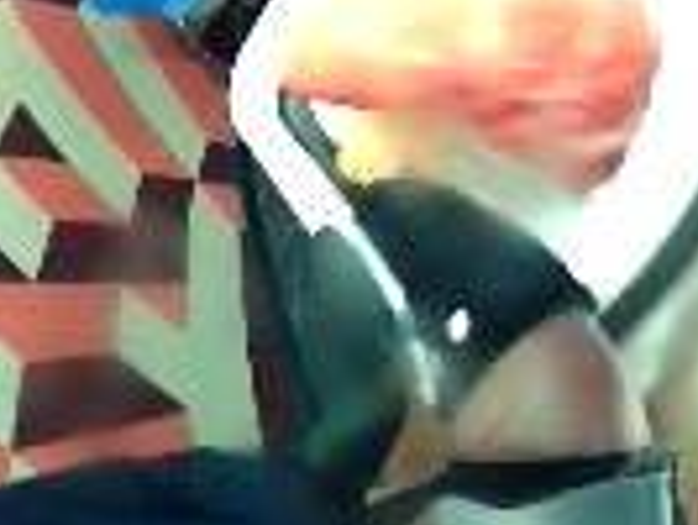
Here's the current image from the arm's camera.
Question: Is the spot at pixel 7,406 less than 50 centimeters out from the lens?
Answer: No.

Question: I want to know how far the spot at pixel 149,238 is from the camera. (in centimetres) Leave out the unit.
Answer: 142.8

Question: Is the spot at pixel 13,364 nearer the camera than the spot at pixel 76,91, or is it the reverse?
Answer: spot at pixel 13,364

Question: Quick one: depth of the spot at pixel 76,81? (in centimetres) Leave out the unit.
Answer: 131.6

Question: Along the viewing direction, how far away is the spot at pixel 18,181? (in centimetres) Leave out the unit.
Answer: 103.2

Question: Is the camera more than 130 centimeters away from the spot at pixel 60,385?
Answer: No.

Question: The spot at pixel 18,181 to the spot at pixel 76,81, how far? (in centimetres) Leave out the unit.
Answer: 58.3

